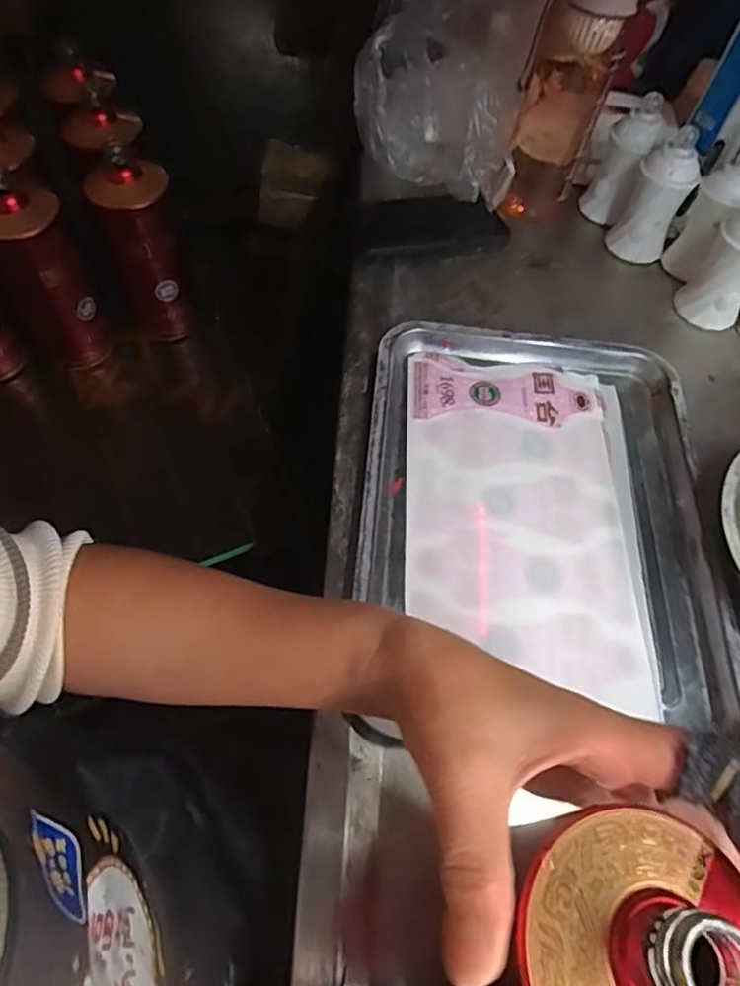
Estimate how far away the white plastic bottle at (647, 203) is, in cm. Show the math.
Edges: (693, 127), (623, 261)
True span: about 14.7 cm
Span in the image = sqrt((693 - 623)^2 + (261 - 127)^2) = 151 px
Focal length: about 620 px
Depth = focal length * true span / span in the image = 620 * 14.7 / 151 = 60.4 cm
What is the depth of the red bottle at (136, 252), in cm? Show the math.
Edges: (108, 140), (186, 338)
True span: about 22.9 cm
Span in the image = sqrt((186 - 108)^2 + (338 - 140)^2) = 213 px
Depth = focal length * true span / span in the image = 620 * 22.9 / 213 = 66.7 cm
